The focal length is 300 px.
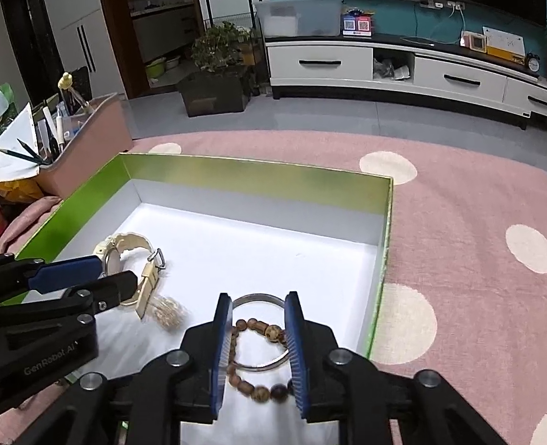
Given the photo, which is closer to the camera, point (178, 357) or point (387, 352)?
point (178, 357)

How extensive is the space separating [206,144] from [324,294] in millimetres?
295

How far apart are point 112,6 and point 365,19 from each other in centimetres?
202.6

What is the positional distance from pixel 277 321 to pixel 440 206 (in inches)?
8.17

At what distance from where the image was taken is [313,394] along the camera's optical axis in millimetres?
69

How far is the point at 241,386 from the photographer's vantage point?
0.547 feet

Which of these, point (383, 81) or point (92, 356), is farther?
point (383, 81)

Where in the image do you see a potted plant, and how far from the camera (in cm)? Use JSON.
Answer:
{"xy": [217, 59], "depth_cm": 165.2}

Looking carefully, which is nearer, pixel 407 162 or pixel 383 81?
pixel 407 162

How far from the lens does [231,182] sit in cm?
25.9

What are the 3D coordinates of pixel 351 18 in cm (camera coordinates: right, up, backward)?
(44.9, 113.9, -132.9)

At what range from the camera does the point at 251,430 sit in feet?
0.490

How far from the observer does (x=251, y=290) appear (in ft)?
0.756

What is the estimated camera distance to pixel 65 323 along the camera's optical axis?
9.0 centimetres

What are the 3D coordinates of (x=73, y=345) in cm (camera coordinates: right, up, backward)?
(-7.4, -4.6, -8.4)

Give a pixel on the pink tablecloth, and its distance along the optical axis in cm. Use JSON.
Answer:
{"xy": [480, 309], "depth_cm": 18.9}

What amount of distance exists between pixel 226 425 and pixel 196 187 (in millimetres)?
210

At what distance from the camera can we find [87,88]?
0.411m

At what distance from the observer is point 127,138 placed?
1.488 ft
